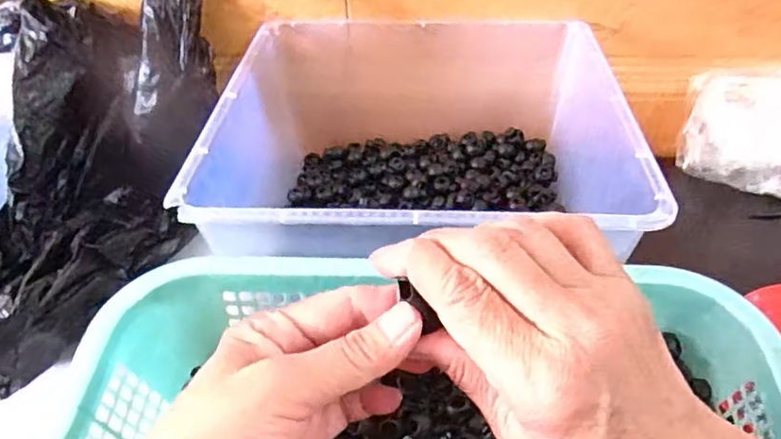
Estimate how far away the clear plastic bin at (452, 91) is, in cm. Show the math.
Opposite edges: (164, 199), (678, 208)
Real size ≈ 42.8 cm
Size in the image = sqrt((678 - 164)^2 + (208 - 199)^2) = 514 px
Focal length ≈ 580 px
Depth = focal length * real size / size in the image = 580 * 42.8 / 514 = 48.3 cm
